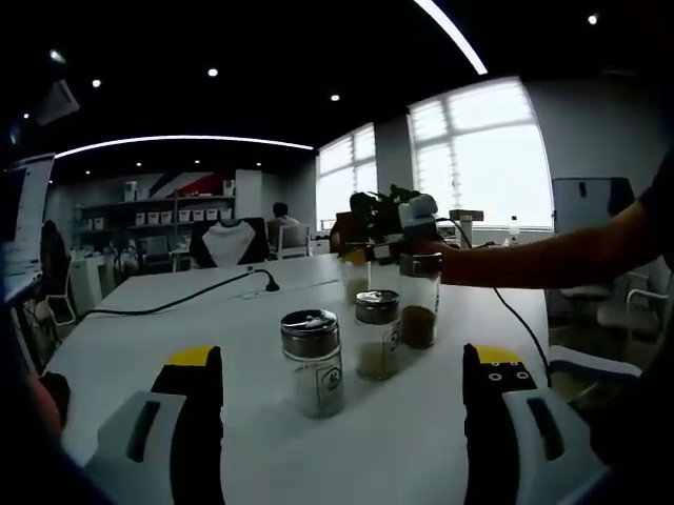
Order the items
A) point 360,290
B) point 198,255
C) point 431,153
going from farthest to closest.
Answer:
point 431,153 > point 198,255 > point 360,290

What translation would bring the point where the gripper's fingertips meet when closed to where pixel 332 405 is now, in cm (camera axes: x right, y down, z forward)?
(-0.7, 7.3, 2.3)

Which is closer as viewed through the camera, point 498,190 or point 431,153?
point 498,190

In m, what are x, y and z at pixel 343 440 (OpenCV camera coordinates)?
(0.000, 0.140, 0.120)

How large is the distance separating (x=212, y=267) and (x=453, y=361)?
1161mm

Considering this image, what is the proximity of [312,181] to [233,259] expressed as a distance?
372.1 centimetres

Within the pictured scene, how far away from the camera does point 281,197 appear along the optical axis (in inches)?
208.55

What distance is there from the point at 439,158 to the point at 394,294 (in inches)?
106.72

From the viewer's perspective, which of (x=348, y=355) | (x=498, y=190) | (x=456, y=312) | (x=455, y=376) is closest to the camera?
(x=455, y=376)

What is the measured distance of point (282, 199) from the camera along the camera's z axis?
531.4cm

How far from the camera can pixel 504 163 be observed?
5.735ft

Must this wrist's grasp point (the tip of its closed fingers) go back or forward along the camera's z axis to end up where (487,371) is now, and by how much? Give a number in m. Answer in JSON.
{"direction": "back", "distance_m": 0.055}

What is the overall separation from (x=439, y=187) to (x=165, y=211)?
4968 millimetres

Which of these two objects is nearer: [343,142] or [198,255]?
[198,255]

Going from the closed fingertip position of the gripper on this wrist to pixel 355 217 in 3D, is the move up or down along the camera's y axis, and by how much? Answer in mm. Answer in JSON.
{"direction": "up", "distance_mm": 227}

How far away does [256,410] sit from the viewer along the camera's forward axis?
0.481 feet

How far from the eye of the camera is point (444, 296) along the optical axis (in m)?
0.466

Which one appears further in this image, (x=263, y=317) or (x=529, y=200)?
(x=529, y=200)

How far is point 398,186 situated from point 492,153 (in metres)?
1.343

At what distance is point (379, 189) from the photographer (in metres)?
3.107

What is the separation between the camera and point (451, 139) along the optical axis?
2.196 metres

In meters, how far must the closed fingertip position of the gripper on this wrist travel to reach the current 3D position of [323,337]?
0.022

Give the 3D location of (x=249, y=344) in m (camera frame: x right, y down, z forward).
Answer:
(-0.133, 0.129, 0.270)

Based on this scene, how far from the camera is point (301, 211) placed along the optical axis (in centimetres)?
488.8

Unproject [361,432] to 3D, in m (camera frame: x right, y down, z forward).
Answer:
(0.013, 0.139, 0.128)

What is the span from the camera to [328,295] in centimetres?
51.7

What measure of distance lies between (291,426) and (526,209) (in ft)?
8.140
